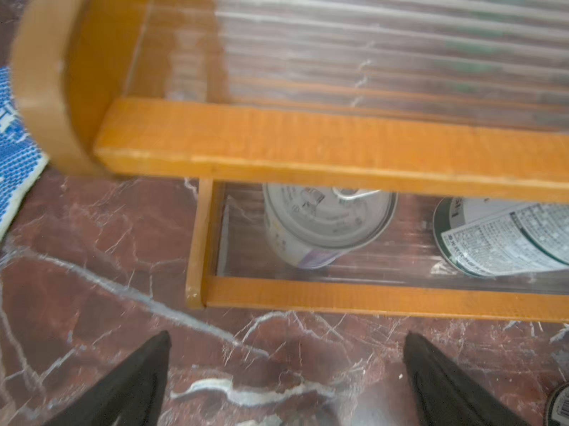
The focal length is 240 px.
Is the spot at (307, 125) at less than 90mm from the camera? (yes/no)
Yes.
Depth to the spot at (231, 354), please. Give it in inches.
I'd estimate 7.6in.
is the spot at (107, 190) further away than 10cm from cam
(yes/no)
Yes.
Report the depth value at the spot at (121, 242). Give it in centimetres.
Maybe 21.0cm.
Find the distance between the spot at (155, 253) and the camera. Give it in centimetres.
Maybe 20.9cm.
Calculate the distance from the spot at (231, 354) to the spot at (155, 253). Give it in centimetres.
Roughly 10.3cm in a straight line.
